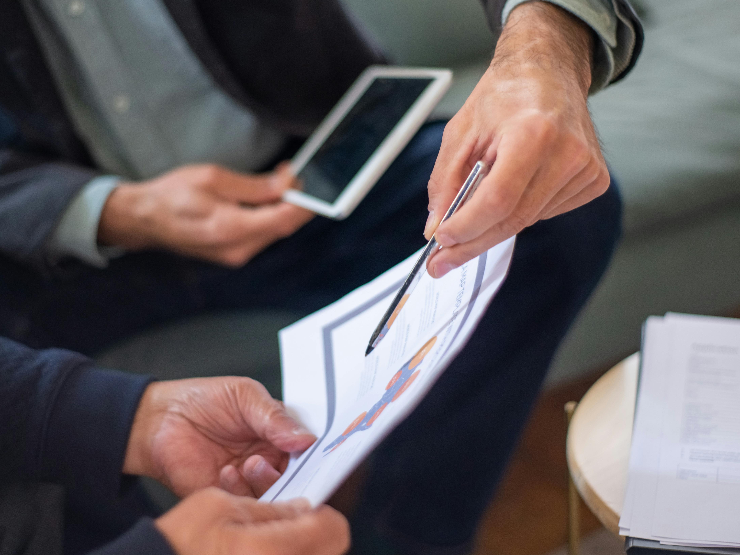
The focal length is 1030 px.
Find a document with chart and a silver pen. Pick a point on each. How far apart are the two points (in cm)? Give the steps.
Document with chart: pixel (376, 376), depth ≈ 63.0 cm
Silver pen: pixel (425, 257), depth ≈ 62.1 cm
Gap in the image plane ≈ 7.8 cm
Depth gap = 63.0 - 62.1 = 0.9 cm
Total distance = sqrt(gap in the image plane^2 + depth gap^2) = sqrt(7.8^2 + 0.9^2) = 7.9 cm
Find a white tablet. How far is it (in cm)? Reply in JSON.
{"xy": [364, 137], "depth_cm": 92.7}
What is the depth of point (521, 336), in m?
0.94
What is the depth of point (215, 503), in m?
0.57
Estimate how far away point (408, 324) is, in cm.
61.8
